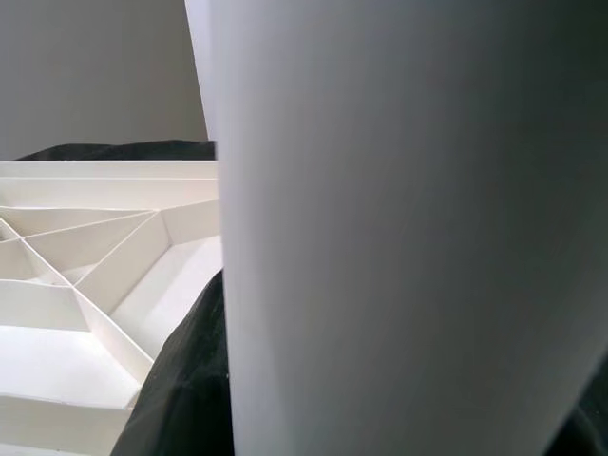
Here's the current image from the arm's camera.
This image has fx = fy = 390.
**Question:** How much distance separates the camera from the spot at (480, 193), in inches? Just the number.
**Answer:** 2.1

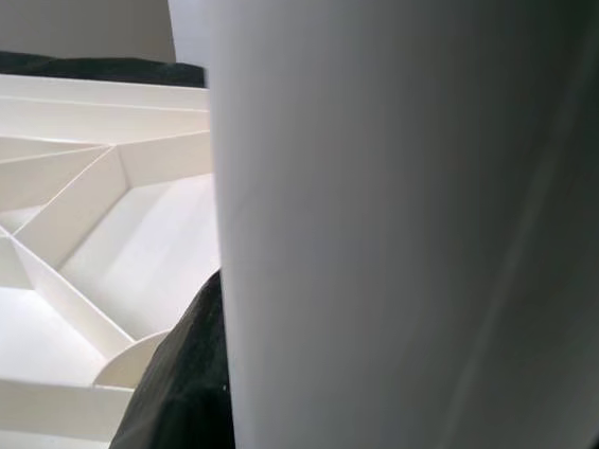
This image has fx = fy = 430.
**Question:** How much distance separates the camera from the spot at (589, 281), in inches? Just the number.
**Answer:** 2.2

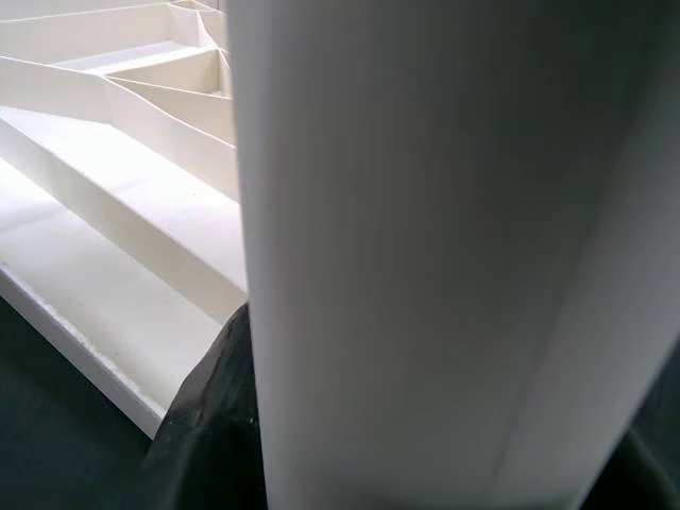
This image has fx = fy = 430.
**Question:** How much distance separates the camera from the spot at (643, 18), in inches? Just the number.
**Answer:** 1.4

